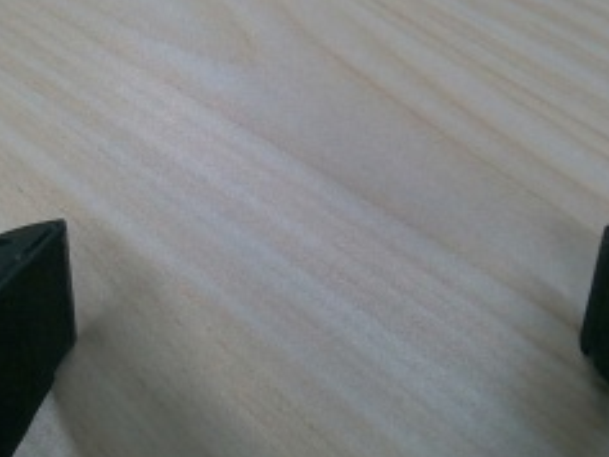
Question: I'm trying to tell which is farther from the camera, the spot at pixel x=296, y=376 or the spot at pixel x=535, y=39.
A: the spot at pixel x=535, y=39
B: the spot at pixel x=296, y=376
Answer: A

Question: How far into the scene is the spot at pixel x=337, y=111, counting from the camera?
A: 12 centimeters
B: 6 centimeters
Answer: A

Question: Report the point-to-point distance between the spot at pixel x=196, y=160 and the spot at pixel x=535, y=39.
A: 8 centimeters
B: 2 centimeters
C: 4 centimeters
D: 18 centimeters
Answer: A

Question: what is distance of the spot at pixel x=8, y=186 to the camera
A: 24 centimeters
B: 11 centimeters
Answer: B

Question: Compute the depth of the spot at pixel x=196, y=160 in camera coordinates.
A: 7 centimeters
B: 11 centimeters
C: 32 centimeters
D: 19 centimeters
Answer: B

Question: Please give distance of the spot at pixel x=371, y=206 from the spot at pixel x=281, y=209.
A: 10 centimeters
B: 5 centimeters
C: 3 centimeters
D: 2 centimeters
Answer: D

